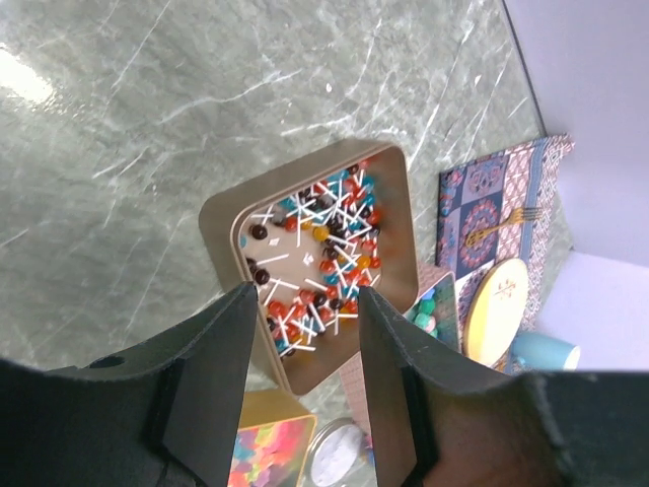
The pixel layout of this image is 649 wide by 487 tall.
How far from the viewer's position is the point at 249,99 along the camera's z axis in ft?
1.028

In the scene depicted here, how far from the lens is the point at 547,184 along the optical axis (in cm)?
73.0

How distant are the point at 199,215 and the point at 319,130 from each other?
137 mm

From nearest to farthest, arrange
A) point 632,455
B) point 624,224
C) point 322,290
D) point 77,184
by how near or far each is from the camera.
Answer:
point 632,455 < point 77,184 < point 322,290 < point 624,224

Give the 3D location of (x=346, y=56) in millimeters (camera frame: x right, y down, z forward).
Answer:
(21, -175, 364)

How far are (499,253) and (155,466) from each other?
0.686 m

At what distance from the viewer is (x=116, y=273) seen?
280mm

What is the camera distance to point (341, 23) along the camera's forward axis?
1.154 ft

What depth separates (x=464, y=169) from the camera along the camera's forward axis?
1.735 ft

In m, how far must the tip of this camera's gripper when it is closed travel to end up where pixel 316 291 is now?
0.256

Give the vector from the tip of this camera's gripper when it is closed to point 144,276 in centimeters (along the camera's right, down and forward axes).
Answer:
(-12.7, 0.5, 14.4)

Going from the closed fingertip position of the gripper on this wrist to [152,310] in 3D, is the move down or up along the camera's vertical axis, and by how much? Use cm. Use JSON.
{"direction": "down", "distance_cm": 3.2}

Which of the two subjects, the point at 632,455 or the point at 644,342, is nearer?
the point at 632,455

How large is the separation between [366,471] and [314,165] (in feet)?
1.517

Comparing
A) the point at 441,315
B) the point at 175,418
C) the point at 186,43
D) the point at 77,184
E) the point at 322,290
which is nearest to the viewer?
the point at 175,418

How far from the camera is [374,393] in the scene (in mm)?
104

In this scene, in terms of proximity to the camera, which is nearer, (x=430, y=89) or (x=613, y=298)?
(x=430, y=89)

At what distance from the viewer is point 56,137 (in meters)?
0.238

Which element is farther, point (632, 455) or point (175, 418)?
point (175, 418)

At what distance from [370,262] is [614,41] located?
1.392 feet

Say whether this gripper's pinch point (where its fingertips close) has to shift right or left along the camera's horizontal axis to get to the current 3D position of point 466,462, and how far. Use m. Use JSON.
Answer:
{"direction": "right", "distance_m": 0.023}

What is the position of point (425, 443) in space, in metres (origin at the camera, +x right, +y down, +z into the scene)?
(0.015, 0.029, 0.058)

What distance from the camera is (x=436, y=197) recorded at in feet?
1.680

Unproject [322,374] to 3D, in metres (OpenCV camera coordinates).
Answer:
(0.000, 0.119, 0.367)

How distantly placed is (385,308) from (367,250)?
0.314 meters

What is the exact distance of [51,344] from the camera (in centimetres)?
26.4

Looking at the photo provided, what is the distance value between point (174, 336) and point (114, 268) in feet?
0.717
